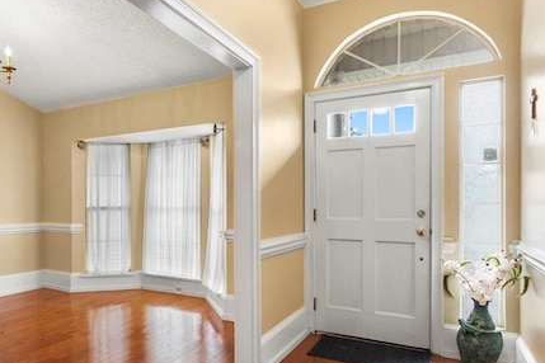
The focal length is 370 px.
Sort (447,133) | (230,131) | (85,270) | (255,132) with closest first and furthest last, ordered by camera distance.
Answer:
(255,132) < (447,133) < (230,131) < (85,270)

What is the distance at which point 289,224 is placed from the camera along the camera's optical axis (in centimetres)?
306

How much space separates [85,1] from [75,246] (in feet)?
10.7

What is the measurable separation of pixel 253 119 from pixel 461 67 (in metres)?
1.70

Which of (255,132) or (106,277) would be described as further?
(106,277)

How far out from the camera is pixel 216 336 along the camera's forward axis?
3237mm

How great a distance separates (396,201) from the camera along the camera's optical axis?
10.2 ft

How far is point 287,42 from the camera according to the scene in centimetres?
313

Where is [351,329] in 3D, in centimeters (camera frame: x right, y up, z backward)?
(67, -129, -321)

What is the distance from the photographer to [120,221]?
5139 mm

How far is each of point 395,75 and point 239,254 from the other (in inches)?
77.7

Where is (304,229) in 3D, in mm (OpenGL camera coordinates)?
(276, -437, -3346)

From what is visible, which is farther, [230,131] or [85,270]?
[85,270]

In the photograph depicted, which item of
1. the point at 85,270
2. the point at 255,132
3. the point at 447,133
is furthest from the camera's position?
the point at 85,270

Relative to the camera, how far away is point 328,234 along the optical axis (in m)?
3.30

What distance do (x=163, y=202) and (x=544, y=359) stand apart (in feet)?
13.9

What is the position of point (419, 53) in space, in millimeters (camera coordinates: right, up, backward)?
(1185, 1035, -3137)

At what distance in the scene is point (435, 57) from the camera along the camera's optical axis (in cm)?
309

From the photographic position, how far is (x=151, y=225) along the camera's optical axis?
200 inches

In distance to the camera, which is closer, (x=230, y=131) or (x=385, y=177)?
(x=385, y=177)

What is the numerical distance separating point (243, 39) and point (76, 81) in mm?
2978

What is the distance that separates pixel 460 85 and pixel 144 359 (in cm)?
323

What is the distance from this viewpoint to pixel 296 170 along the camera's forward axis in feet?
10.7
